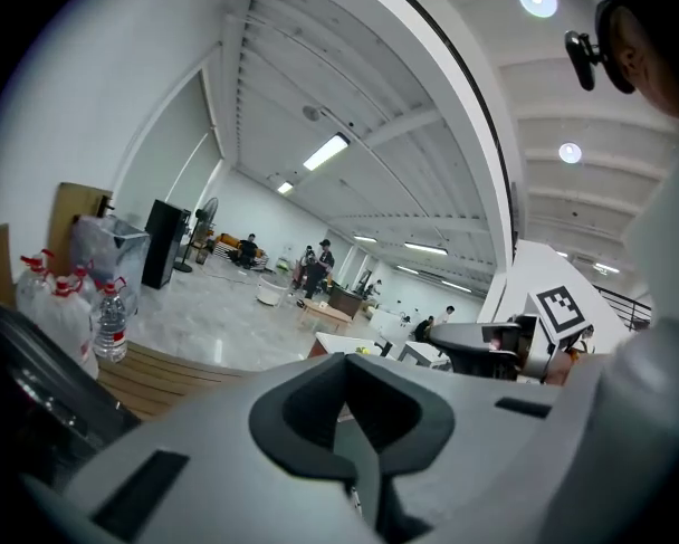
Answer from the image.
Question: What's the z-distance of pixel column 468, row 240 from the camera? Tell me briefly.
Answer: 303 cm, roughly.

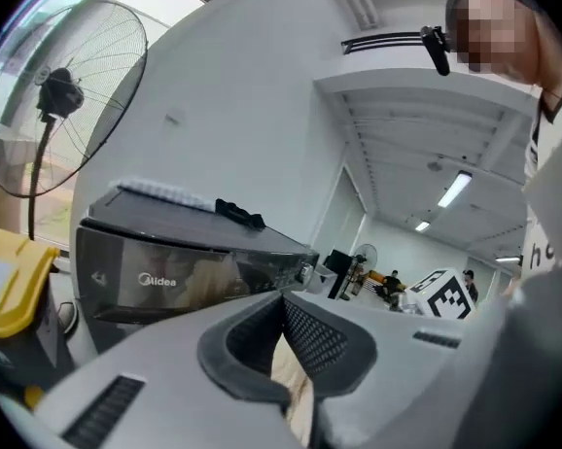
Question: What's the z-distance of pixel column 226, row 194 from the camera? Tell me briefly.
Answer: 97 cm, roughly.

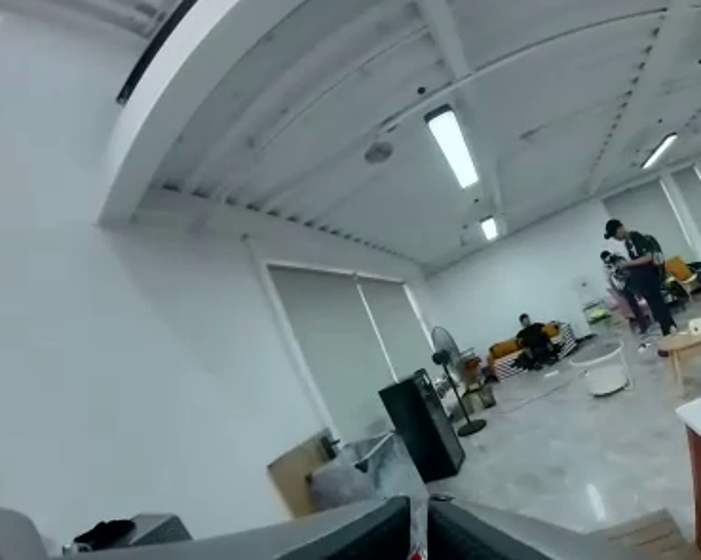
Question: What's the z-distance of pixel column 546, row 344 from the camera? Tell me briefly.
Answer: 395 cm, roughly.

